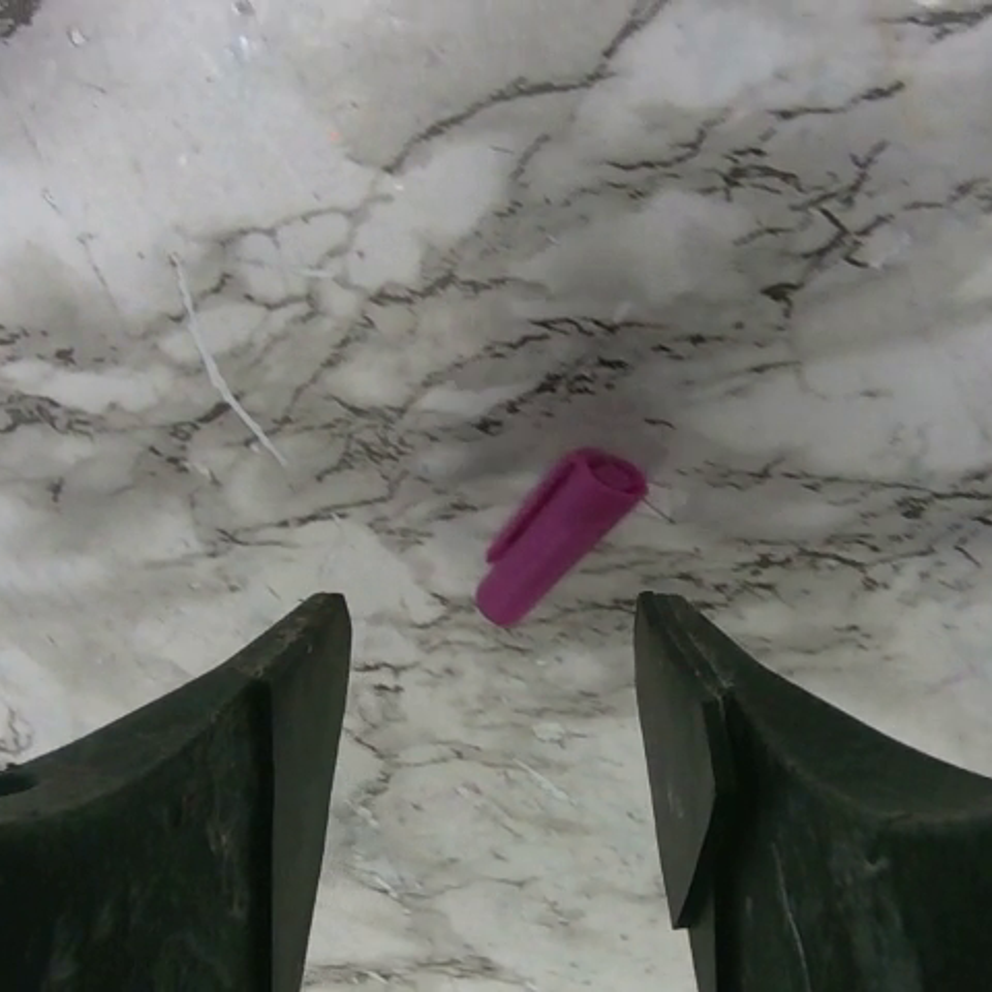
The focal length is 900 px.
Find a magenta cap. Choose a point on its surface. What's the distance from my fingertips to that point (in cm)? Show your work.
Where the fingertips would meet: at (494, 612), depth ~ 14.9 cm
Magenta cap: at (585, 494), depth ~ 15.1 cm
Ahead = object depth - fingertip depth = 15.1 - 14.9 = 0.2 cm
Right of the fingertips ~ 1.5 cm
Down from the fingertips ~ -2.0 cm
Total distance = sqrt(ahead**2 + right**2 + down**2) = sqrt(0.2**2 + 1.5**2 + (-2.0)**2) = 2.5 cm
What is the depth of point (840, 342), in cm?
13.6
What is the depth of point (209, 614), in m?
0.206
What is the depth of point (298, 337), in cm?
15.8
